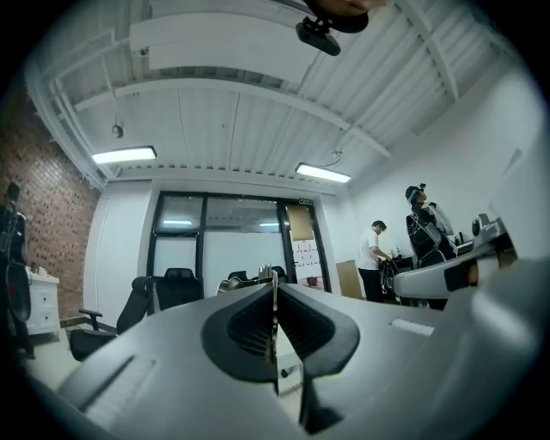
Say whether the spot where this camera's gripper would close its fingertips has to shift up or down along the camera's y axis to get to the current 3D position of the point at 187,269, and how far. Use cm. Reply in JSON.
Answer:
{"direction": "down", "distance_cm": 51.2}

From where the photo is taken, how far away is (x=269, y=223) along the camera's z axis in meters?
2.709

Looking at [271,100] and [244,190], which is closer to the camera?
[271,100]

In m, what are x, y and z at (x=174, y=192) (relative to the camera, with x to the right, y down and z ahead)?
(-2.052, -0.568, 2.209)

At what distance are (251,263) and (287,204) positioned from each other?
5.150 feet

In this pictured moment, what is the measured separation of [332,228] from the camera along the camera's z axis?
9.113 feet

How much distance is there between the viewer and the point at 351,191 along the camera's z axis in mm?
2946

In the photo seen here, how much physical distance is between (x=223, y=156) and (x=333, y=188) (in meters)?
2.700

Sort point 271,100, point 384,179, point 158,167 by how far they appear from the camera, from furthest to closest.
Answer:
point 384,179 → point 158,167 → point 271,100

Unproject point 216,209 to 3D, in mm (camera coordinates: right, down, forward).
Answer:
(-1173, -214, 2429)

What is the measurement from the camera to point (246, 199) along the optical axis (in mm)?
2740

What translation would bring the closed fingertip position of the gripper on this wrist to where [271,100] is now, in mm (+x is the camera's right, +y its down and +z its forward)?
(-61, -1516, 1136)

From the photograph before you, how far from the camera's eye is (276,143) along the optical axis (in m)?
1.897

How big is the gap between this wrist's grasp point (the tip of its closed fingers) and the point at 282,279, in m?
1.654

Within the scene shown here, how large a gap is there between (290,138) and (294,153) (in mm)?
323

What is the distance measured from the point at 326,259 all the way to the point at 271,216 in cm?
155.0

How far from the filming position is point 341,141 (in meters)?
1.825

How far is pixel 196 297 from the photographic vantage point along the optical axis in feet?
3.831

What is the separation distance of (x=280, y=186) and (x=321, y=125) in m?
1.374

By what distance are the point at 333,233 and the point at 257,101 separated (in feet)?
8.945

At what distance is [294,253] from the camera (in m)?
2.591

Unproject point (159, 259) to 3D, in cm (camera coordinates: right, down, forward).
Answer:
(-195.1, 67.3, 170.4)

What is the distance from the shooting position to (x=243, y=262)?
222.6cm

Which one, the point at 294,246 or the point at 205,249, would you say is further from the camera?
the point at 294,246

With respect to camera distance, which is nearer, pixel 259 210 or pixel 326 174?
pixel 326 174

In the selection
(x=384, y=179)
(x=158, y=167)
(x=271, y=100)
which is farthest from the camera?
(x=384, y=179)

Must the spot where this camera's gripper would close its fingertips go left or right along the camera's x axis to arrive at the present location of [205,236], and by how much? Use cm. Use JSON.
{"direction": "left", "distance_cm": 126.2}
